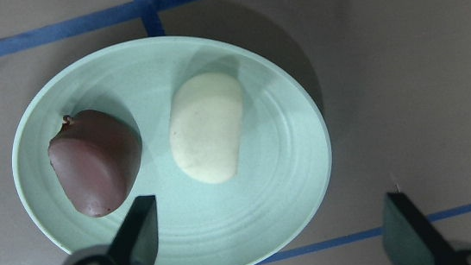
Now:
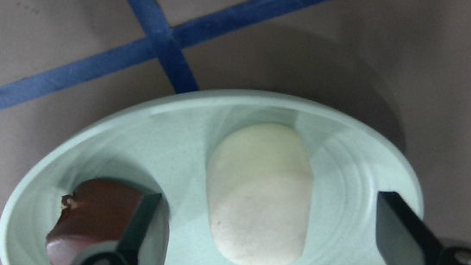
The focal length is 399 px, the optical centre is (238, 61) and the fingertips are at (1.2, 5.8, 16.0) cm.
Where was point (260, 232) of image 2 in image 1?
[204, 142]
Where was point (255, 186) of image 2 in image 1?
[201, 104]
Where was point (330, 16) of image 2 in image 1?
out of view
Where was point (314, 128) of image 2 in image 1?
[252, 79]
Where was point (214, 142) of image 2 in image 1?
[177, 86]
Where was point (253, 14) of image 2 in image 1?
out of view
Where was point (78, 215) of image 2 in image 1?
[75, 128]
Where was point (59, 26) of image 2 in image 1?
out of view
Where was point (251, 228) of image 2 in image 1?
[197, 138]
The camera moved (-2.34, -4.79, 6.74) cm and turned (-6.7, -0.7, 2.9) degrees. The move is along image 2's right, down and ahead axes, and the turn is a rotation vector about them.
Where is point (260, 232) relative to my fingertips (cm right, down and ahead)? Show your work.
Match in image 1: (204, 142)
Lens distortion: small
With the camera's turn undone = (204, 142) rotated by (6.7, 0.7, -2.9) degrees = (212, 96)
Shift in y = 96 - 232 = -136 px
Pixels from centre = 96 - 61 = 35 px
Depth = (focal length · move down - pixels from centre · move ahead) / shift = (399 · (-4.79) - 35 · 6.74) / (-136) = (-1911.21 - 235.9) / (-136) = -2147.11 / (-136) = 15.8 cm
Right of the camera = (x - centre x) · depth / focal length = (260 - 238) · 15.8 / 399 = 0.9 cm
Down from the camera = (y - centre y) · depth / focal length = (232 - 61) · 15.8 / 399 = 6.8 cm
From the fingertips = (right, down, depth) - fingertips = (0.9, 6.8, 15.8) - (1.2, 5.8, 16.0) = (-0.3, 1.0, -0.2) cm
Would closing now pinch that exact spot? yes
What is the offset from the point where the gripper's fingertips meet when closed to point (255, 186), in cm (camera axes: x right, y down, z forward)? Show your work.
Match in image 1: (201, 104)
Lens distortion: small
With the camera's turn undone = (201, 104) rotated by (6.7, 0.7, -2.9) degrees = (207, 59)
Shift in y = 59 - 186 = -127 px
Pixels from centre = 59 - 61 = -2 px
Depth = (focal length · move down - pixels from centre · move ahead) / shift = (399 · (-4.79) - (-2) · 6.74) / (-127) = (-1911.21 - (-13.48)) / (-127) = -1897.73 / (-127) = 14.9 cm
Right of the camera = (x - centre x) · depth / focal length = (255 - 238) · 14.9 / 399 = 0.6 cm
Down from the camera = (y - centre y) · depth / focal length = (186 - 61) · 14.9 / 399 = 4.7 cm
From the fingertips = (right, down, depth) - fingertips = (0.6, 4.7, 14.9) - (1.2, 5.8, 16.0) = (-0.6, -1.1, -1.1) cm
Would closing now pinch that exact spot? maybe
